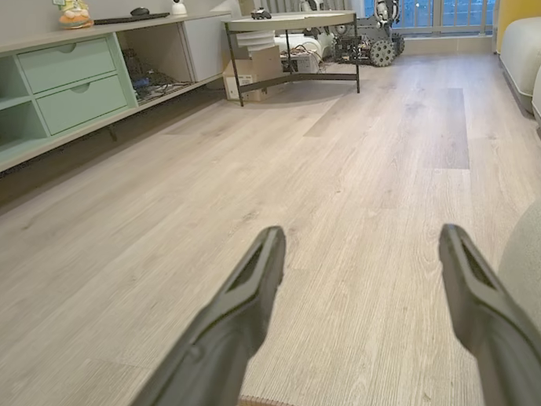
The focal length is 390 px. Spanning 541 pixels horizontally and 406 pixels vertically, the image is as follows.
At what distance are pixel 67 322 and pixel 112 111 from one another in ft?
3.629

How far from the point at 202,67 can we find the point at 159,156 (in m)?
0.749

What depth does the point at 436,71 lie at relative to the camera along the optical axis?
2657 mm

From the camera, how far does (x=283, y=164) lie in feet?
5.052

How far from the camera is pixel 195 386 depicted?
0.257ft

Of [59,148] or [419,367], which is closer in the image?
[419,367]

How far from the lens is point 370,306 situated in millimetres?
804

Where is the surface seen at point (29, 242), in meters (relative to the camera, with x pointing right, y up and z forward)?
(-0.688, -0.111, 1.331)

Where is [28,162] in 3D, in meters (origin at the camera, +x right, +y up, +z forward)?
(-1.028, 0.180, 1.955)

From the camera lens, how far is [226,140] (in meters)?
1.882

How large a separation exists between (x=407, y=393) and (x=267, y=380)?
238 millimetres

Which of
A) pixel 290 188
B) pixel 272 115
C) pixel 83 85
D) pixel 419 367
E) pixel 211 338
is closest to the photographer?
pixel 211 338

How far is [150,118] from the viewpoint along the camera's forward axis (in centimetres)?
244.5

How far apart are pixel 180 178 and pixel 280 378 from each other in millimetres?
1004

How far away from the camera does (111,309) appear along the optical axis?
973mm

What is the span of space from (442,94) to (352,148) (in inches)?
35.79

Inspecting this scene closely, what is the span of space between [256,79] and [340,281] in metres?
1.777

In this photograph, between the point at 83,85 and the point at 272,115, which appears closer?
the point at 83,85

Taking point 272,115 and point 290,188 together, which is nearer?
point 290,188

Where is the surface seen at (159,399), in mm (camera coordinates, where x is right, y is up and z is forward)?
(-18, -33, 75)

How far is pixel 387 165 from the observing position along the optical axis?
1377mm

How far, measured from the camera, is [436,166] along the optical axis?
4.301ft

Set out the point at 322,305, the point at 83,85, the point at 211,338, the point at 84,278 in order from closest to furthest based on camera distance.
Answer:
the point at 211,338
the point at 322,305
the point at 84,278
the point at 83,85
